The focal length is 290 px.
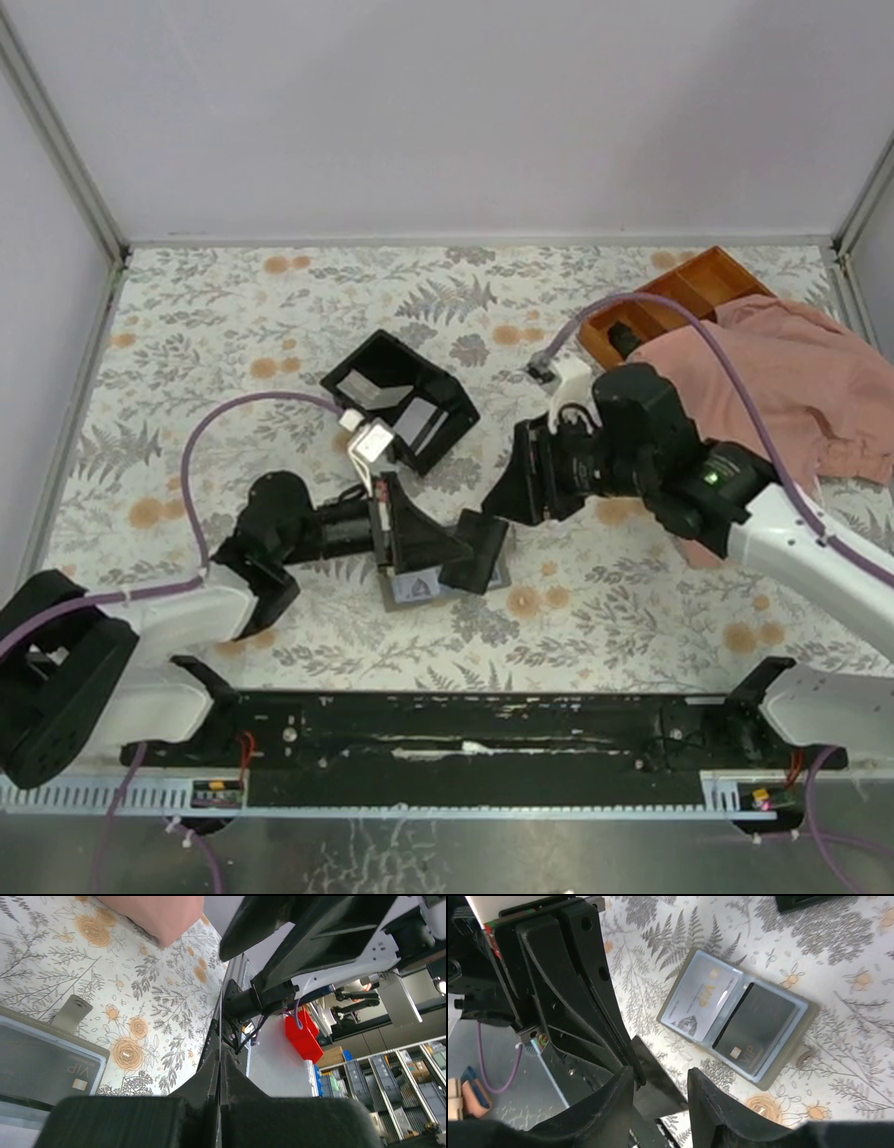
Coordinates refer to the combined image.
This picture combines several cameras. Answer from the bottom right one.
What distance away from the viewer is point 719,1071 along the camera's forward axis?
336 mm

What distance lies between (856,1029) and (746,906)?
0.577ft

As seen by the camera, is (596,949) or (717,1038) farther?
(717,1038)

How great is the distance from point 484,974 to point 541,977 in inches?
4.76

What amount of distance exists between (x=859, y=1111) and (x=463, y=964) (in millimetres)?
376

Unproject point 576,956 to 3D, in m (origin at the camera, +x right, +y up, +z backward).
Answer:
(-0.059, 0.040, -0.180)

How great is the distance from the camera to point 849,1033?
0.27m

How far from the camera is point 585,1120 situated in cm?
7.6

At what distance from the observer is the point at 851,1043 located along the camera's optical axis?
272 millimetres

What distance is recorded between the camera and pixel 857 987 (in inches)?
10.80

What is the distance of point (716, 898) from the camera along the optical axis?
0.36 meters

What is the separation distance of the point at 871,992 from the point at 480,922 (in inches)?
12.18

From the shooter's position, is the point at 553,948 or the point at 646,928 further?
the point at 646,928

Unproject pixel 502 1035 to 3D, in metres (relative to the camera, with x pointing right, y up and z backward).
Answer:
(-0.344, -0.028, -0.573)

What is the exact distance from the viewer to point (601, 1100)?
3.68 inches

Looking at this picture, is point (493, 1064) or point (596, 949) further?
point (493, 1064)

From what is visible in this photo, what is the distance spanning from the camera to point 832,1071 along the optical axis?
277mm

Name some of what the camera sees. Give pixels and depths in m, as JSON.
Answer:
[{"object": "pale card", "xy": [703, 997], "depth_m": 0.336}, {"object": "dark card", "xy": [749, 1029], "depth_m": 0.310}, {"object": "holder", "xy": [793, 1024], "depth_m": 0.291}]
